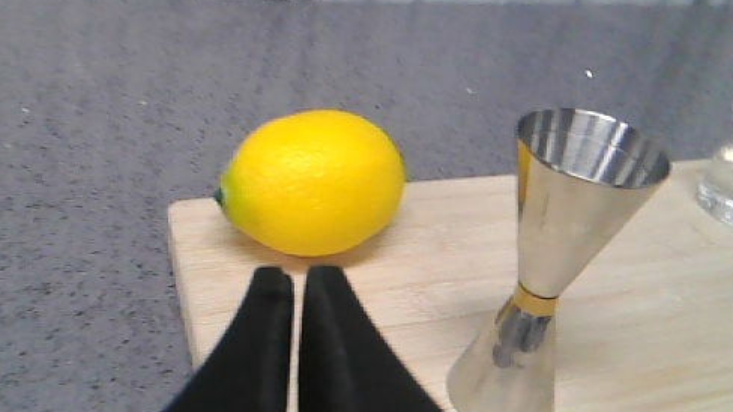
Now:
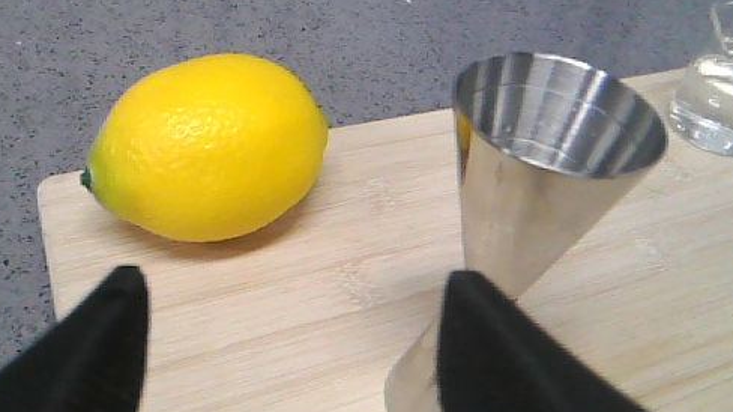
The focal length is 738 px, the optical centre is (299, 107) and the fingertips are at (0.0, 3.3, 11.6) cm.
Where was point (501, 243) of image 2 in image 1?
[546, 242]
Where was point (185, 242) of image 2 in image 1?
[289, 255]
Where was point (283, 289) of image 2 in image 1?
[365, 299]
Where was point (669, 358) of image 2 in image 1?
[687, 380]
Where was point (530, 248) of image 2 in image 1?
[569, 247]
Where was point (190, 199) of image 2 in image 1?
[299, 216]
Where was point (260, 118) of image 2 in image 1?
[358, 157]
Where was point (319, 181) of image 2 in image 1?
[394, 221]
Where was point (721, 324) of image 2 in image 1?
out of view
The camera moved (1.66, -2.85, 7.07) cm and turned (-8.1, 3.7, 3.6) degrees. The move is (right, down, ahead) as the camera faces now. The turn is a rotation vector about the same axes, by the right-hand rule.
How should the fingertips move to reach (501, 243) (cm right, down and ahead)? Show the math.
Same point in image 1: (546, 242)
Lens distortion: small
With the camera's turn undone = (546, 242) rotated by (8.1, -3.7, -3.6) degrees = (495, 121)
Parallax in y = 121 − 243 = -122 px
Pixels from centre = 121 − 107 = 14 px
Depth = (focal length × move down − pixels from centre × move ahead) ÷ parallax = (738 × (-2.85) − 14 × 7.07) ÷ (-122) = (-2103.3 − 98.98) ÷ (-122) = -2202.28 ÷ (-122) = 18.1 cm
Right of the camera = (x − centre x) × depth ÷ focal length = (501 − 299) × 18.1 ÷ 738 = 5.0 cm
Down from the camera = (y − centre y) × depth ÷ focal length = (243 − 107) × 18.1 ÷ 738 = 3.3 cm
From the fingertips = (right, down, depth) − fingertips = (5.0, 3.3, 18.1) − (0.0, 3.3, 11.6) = (5.0, 0.0, 6.5) cm
Between the fingers? no
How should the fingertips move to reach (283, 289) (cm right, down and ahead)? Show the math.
Same point in image 1: (365, 299)
Lens distortion: small
With the camera's turn undone = (365, 299) rotated by (8.1, -3.7, -3.6) degrees = (324, 187)
Parallax in y = 187 − 289 = -102 px
Pixels from centre = 187 − 107 = 80 px
Depth = (focal length × move down − pixels from centre × move ahead) ÷ parallax = (738 × (-2.85) − 80 × 7.07) ÷ (-102) = (-2103.3 − 565.6) ÷ (-102) = -2668.9 ÷ (-102) = 26.2 cm
Right of the camera = (x − centre x) × depth ÷ focal length = (283 − 299) × 26.2 ÷ 738 = -0.6 cm
Down from the camera = (y − centre y) × depth ÷ focal length = (289 − 107) × 26.2 ÷ 738 = 6.5 cm
From the fingertips = (right, down, depth) − fingertips = (-0.6, 6.5, 26.2) − (0.0, 3.3, 11.6) = (-0.6, 3.2, 14.6) cm
Between the fingers? no
